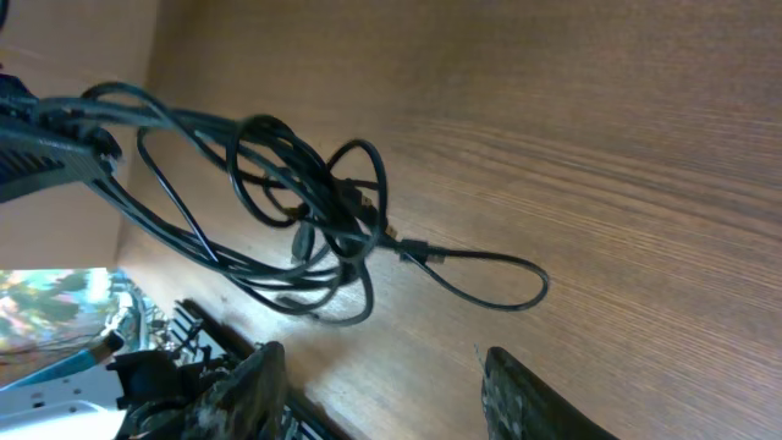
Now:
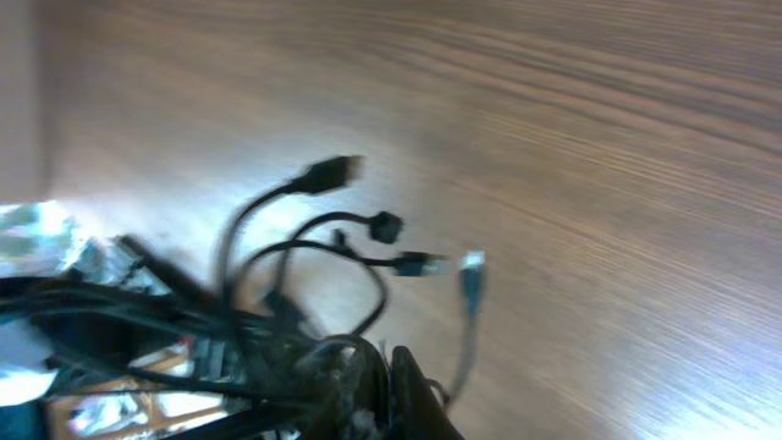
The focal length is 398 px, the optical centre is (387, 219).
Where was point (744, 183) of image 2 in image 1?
[753, 263]
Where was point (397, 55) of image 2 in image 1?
[453, 154]
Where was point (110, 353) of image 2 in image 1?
[175, 405]
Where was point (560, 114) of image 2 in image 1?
[591, 203]
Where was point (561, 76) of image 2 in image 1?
[590, 174]
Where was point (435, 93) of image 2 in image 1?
[485, 184]
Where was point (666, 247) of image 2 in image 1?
[692, 317]
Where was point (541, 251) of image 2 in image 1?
[581, 319]
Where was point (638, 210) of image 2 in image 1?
[664, 284]
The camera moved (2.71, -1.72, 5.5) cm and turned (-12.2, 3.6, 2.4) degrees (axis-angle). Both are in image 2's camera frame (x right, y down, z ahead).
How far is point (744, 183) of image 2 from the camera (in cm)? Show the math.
In image 1: (753, 263)
Lens distortion: small
With the camera's turn undone = (753, 263) rotated by (12.2, -3.6, -2.4) degrees = (710, 164)
Shift in x = 710 - 744 = -34 px
Pixels from centre = 710 - 387 = 323 px
Depth = (focal length * move right - pixels from centre * move ahead) / shift = (398 * 2.71 - 323 * 5.5) / (-34) = (1078.58 - 1776.5) / (-34) = -697.92 / (-34) = 20.5 cm
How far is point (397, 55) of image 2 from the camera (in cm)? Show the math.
In image 1: (453, 154)
Lens distortion: small
With the camera's turn undone = (453, 154) rotated by (12.2, -3.6, -2.4) degrees = (426, 61)
Shift in x = 426 - 397 = 29 px
Pixels from centre = 426 - 387 = 39 px
Depth = (focal length * move right - pixels from centre * move ahead) / shift = (398 * 2.71 - 39 * 5.5) / 29 = (1078.58 - 214.5) / 29 = 864.08 / 29 = 29.8 cm
